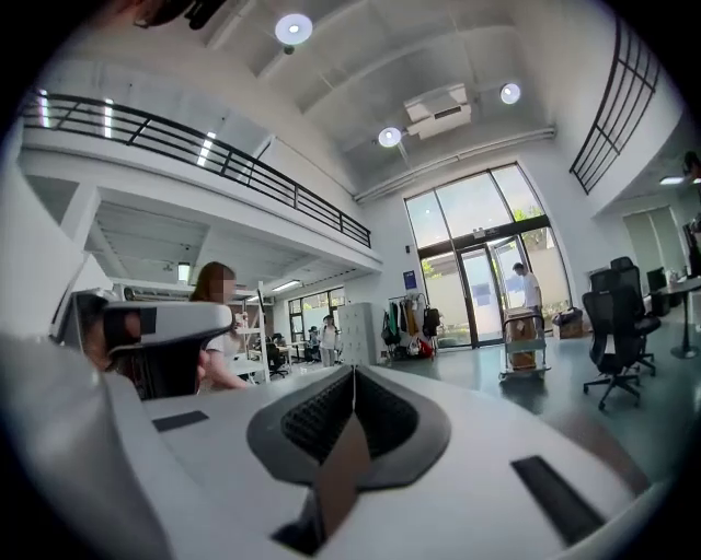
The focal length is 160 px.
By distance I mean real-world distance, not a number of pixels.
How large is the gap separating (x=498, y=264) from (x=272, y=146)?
5710 mm

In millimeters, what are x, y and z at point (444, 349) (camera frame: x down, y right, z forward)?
(1681, 2309, 3706)

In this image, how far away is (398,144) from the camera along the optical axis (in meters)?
3.502

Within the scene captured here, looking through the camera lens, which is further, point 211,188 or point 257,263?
point 257,263

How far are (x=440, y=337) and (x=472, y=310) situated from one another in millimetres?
1052

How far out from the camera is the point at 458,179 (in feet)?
12.376

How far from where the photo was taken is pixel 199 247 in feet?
7.296

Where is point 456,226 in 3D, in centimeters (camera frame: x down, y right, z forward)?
(-148.1, 271.4, 380.4)

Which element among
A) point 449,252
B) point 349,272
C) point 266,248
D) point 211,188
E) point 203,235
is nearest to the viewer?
point 211,188

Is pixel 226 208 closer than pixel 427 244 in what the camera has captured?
Yes

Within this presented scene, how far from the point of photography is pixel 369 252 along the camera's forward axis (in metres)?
4.065

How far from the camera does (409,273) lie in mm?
4158

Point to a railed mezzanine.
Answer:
(197,143)

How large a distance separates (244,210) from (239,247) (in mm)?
1219

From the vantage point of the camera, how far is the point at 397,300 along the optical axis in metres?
4.128

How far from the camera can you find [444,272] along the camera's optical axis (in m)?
3.945

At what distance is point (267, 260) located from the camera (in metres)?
3.410

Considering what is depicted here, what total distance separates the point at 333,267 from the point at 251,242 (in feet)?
7.679
